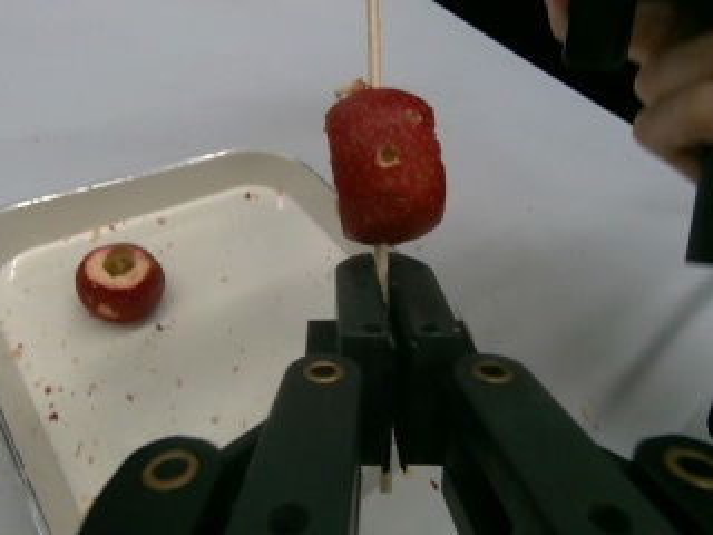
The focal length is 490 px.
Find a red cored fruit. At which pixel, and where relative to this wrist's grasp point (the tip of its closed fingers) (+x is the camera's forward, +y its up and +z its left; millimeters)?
(384, 168), offset (-29, 25, -1)

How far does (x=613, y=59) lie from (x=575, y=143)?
23.2 cm

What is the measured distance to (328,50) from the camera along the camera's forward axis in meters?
0.381

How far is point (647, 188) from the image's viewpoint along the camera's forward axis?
0.351m

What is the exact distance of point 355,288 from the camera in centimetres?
9.0

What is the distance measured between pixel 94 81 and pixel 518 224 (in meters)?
0.260

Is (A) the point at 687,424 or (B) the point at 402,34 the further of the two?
(B) the point at 402,34

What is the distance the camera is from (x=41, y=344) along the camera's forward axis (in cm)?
15.8

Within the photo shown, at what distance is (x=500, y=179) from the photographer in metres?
0.312

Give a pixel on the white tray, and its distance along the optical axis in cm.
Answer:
(81, 201), 18.9 cm

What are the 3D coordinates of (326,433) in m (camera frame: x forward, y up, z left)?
(0.059, -0.020, 0.004)

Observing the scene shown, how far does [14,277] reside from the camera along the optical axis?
0.172 m

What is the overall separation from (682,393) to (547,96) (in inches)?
11.27

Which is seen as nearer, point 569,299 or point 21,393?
point 21,393

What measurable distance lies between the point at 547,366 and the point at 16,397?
7.87 inches

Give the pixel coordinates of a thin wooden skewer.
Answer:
(373, 34)

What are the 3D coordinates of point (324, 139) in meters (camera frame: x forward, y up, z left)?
(0.293, 0.078, 0.020)

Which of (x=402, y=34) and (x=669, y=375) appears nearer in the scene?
(x=669, y=375)

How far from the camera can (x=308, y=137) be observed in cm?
29.0

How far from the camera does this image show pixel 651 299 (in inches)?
10.38
